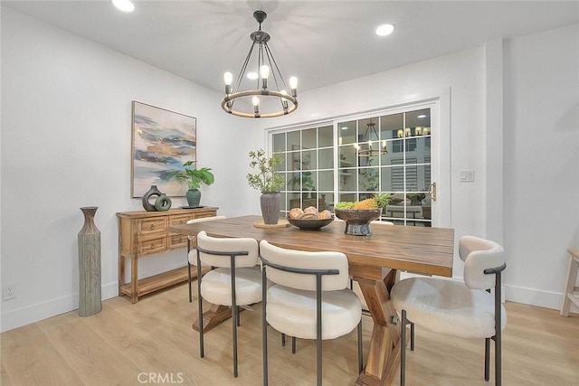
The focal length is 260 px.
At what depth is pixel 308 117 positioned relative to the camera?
12.4 ft

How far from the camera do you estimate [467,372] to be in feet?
5.05

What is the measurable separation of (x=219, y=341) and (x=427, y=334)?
1.56 m

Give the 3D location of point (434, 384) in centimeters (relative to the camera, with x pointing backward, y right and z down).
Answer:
(-145, 83, 109)

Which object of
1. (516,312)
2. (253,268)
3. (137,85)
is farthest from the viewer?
(137,85)

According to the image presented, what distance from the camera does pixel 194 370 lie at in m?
1.58

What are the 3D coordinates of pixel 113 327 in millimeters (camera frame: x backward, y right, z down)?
(-2055, -1418, 1086)

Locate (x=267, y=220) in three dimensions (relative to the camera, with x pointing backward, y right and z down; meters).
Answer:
(-2.04, -0.18, 0.22)

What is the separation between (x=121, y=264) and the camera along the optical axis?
2672 millimetres

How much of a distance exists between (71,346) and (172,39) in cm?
268

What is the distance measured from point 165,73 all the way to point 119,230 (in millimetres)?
1910

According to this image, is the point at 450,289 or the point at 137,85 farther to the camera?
the point at 137,85

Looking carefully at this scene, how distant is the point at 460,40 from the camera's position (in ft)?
8.21

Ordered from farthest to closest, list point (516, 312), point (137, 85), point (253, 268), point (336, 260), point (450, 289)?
point (137, 85), point (516, 312), point (253, 268), point (450, 289), point (336, 260)

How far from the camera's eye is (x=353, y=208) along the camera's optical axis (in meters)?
1.58

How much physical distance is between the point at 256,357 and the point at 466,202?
2.53 meters

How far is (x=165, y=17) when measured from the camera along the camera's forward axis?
2.14m

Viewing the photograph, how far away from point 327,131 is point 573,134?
2475mm

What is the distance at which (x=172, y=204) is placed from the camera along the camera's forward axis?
10.5 feet

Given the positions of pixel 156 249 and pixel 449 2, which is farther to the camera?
pixel 156 249

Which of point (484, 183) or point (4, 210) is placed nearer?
point (4, 210)

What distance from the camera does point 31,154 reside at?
6.97 feet

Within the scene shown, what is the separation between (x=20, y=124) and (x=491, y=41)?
430 centimetres
